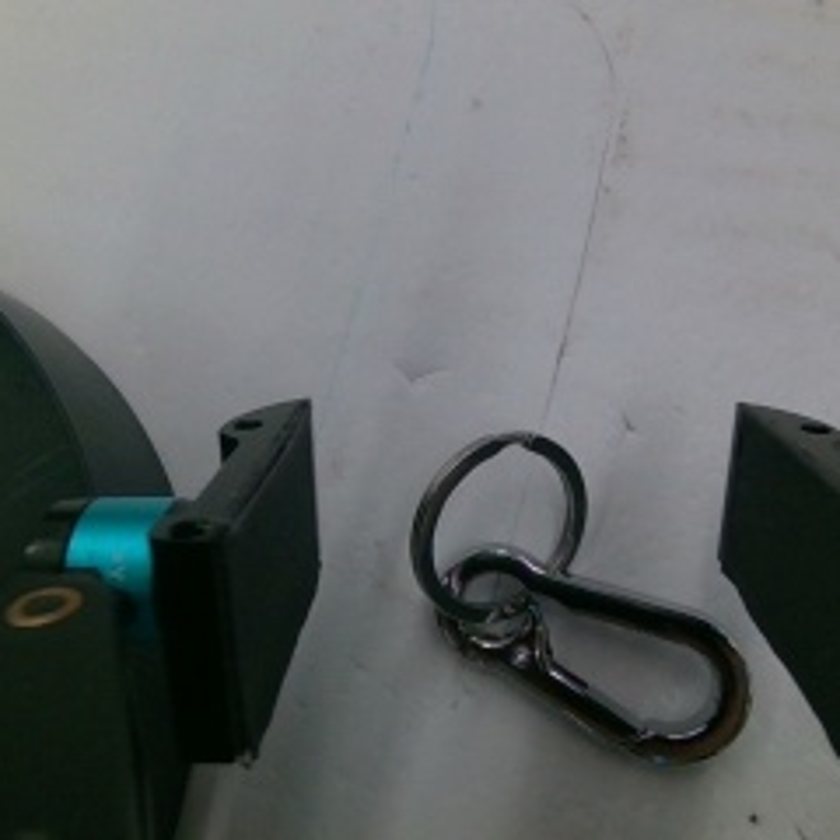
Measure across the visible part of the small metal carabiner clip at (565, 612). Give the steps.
Physical size ≈ 5.8 cm
Edge pixels: (441, 469), (695, 762)
Size in pixels = √((695 - 441)² + (762 - 469)²) = 388 px
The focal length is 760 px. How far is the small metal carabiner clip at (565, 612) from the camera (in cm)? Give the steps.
Distance from the camera = focal length · physical size / size in pixels = 760 · 5.8 / 388 = 11.4 cm
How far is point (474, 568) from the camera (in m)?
0.119
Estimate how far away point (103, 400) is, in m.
0.118
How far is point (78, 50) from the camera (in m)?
0.144
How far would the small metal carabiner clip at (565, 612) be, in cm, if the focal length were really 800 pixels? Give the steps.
Distance from the camera = focal length · physical size / size in pixels = 800 · 5.8 / 388 = 12.0 cm
